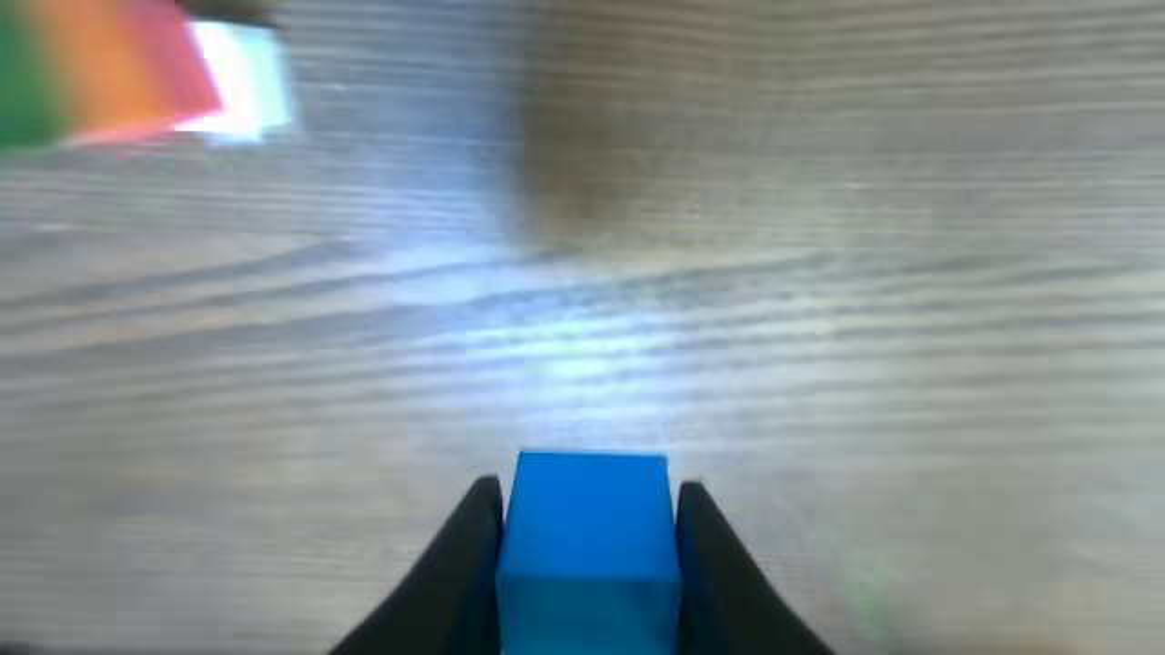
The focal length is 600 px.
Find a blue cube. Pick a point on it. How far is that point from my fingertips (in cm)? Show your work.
Where the fingertips would meet: pixel (582, 516), depth ~ 9.9 cm
Blue cube: pixel (588, 566), depth ~ 7.8 cm
Ahead = object depth - fingertip depth = 7.8 - 9.9 = -2.1 cm
Right of the fingertips ~ 0.1 cm
Down from the fingertips ~ 0.0 cm
Distance = sqrt(ahead**2 + right**2 + down**2) = sqrt((-2.1)**2 + 0.1**2 + 0.0**2) = 2.1 cm
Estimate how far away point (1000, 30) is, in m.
0.167
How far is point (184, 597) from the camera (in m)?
0.262
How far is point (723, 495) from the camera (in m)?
0.233
